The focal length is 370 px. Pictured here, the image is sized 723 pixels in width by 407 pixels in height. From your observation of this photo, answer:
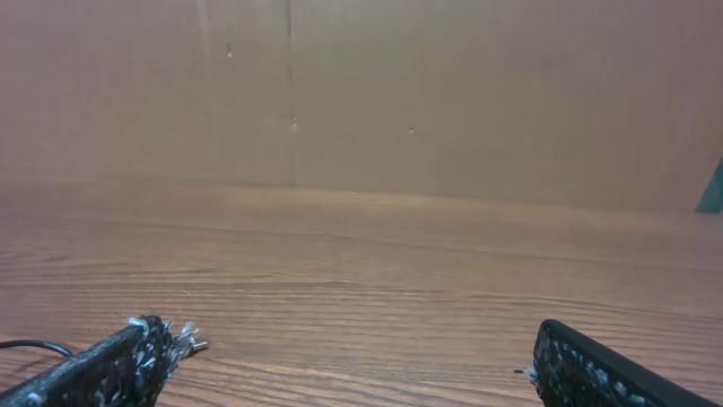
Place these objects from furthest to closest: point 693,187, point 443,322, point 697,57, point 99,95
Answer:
1. point 99,95
2. point 693,187
3. point 697,57
4. point 443,322

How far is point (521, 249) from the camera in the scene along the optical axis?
0.48 m

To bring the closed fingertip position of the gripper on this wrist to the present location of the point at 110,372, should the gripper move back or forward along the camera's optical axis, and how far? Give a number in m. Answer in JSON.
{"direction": "back", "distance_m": 0.025}

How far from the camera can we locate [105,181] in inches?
26.11

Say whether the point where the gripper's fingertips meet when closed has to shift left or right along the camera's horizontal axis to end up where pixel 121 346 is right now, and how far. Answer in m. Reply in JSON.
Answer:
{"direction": "left", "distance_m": 0.047}

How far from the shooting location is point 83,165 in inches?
27.05

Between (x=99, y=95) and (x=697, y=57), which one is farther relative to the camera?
(x=99, y=95)

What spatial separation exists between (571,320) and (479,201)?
0.28 meters

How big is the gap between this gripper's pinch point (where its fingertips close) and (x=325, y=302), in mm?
297

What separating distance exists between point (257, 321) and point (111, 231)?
0.30 meters

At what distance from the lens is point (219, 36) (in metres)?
0.57

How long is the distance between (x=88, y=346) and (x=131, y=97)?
0.46 meters

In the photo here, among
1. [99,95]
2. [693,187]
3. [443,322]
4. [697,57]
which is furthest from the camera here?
[99,95]

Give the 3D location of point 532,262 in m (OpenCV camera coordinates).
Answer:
(0.217, 0.076, 0.453)

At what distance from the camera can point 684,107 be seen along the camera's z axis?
0.53 m

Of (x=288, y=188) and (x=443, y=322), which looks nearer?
(x=443, y=322)

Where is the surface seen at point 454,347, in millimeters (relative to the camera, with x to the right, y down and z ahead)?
(87, 132, 329)

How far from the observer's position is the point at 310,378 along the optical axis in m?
0.30

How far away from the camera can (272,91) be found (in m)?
0.59

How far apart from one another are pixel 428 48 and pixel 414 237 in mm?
282

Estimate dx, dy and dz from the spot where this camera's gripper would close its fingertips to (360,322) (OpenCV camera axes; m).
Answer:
(0.003, 0.082, 0.260)

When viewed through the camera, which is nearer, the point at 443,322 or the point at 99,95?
the point at 443,322

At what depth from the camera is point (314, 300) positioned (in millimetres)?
383

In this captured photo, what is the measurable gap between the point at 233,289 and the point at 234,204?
0.733 ft

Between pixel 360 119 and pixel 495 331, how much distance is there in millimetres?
379

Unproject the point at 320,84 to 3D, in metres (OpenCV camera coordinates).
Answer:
(-0.060, -0.186, 0.580)

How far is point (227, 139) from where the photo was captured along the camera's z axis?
24.96 inches
